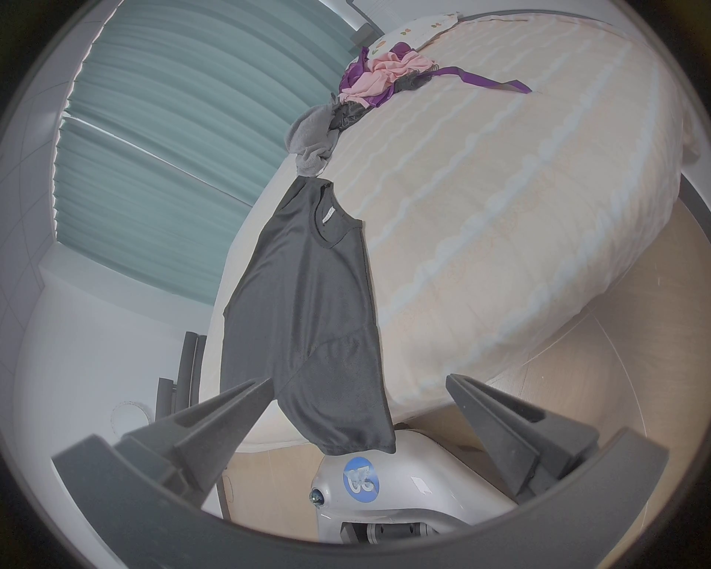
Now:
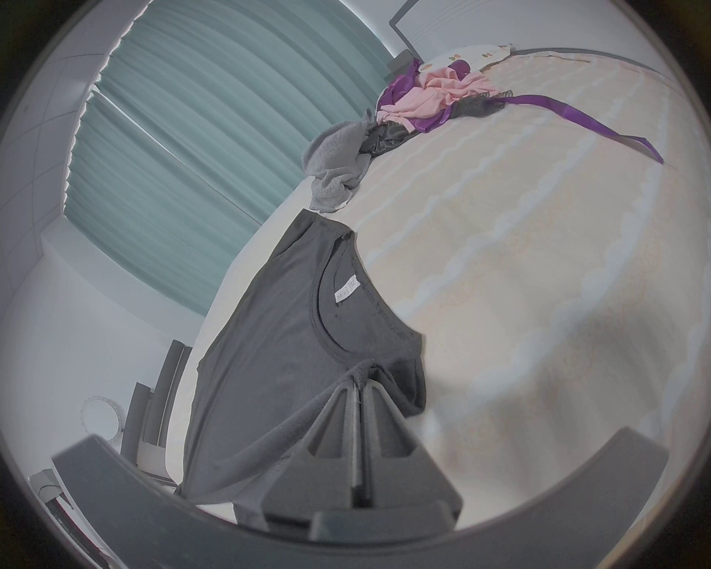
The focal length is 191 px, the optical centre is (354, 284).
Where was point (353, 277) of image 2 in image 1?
[331, 207]
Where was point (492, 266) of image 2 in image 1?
[393, 181]
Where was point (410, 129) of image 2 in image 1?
[366, 105]
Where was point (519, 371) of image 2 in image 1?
[401, 217]
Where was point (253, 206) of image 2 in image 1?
[240, 190]
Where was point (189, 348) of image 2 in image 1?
[202, 335]
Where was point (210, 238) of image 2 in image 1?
[205, 228]
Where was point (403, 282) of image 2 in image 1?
[355, 202]
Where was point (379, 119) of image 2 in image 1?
[341, 100]
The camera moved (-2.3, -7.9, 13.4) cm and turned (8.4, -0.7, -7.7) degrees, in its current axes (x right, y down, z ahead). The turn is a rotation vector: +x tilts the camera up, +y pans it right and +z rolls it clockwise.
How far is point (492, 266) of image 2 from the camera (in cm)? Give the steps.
In image 1: (393, 181)
Lens distortion: too large to triangulate
Estimated depth ≈ 11.1 cm
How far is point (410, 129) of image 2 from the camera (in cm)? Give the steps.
In image 1: (366, 105)
Lens distortion: too large to triangulate
Estimated depth ≈ 32.9 cm
